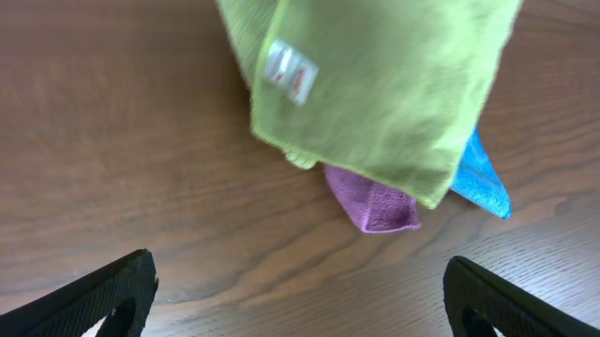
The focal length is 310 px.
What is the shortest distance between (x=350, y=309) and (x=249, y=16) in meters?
0.223

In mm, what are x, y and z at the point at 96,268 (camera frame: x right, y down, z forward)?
(-129, 65, 193)

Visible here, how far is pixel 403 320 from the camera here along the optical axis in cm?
25.2

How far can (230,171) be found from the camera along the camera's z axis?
221 mm

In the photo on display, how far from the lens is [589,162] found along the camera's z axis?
330mm

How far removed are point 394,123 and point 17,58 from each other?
241mm

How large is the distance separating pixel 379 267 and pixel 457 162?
0.343ft

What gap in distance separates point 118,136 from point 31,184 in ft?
0.189

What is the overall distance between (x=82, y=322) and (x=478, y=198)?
0.273m

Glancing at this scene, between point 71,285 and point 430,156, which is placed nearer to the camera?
point 71,285

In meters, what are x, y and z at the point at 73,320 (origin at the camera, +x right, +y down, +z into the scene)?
(-0.046, 0.032, 0.063)

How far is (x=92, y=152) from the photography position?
0.647 feet

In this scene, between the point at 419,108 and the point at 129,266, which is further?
the point at 419,108

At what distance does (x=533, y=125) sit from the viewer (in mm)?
311

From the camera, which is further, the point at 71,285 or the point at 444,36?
the point at 444,36

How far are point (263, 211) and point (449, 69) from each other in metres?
0.154

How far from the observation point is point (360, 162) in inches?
8.17

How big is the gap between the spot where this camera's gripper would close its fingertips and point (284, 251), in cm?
13.7

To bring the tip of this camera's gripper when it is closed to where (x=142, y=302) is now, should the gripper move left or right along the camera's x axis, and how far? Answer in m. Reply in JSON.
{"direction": "left", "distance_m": 0.045}

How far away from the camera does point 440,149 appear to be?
197 millimetres

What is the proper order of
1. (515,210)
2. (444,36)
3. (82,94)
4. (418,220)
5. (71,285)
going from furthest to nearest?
1. (515,210)
2. (418,220)
3. (82,94)
4. (444,36)
5. (71,285)

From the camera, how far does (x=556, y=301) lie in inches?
11.87

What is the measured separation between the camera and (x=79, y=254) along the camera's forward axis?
0.191 m

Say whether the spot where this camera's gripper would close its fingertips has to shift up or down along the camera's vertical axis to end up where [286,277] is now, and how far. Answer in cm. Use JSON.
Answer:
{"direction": "down", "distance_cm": 4.8}

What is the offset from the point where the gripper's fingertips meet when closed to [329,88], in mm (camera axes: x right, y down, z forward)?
(19, -81, 83)

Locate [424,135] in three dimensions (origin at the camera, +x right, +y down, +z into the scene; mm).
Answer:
(82, -21, 195)

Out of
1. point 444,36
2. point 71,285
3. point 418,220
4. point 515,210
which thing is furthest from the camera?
point 515,210
